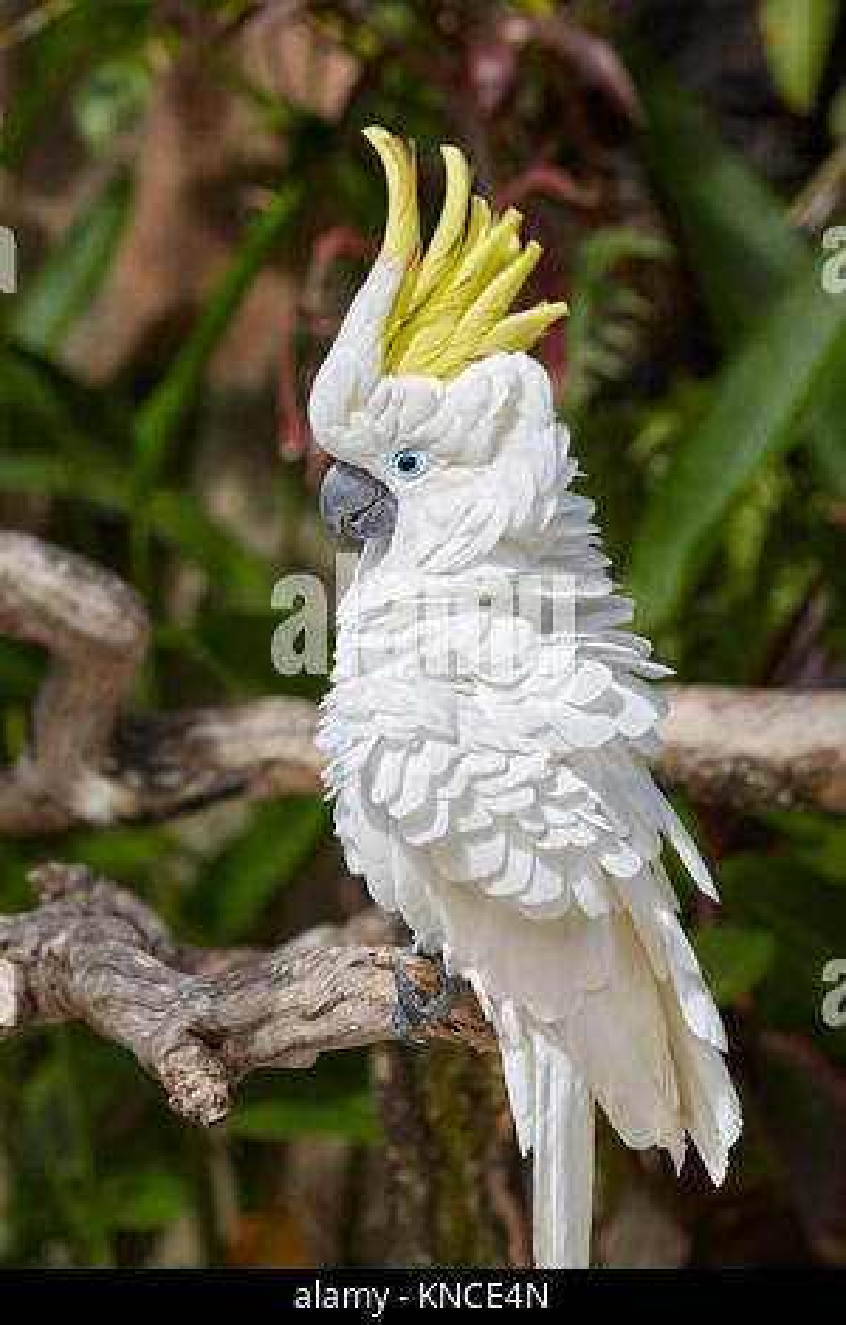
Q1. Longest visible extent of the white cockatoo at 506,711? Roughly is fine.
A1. around 43 cm

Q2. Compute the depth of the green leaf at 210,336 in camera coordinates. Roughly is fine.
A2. around 144 cm

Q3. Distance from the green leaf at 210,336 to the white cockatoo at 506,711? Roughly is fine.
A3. around 62 cm

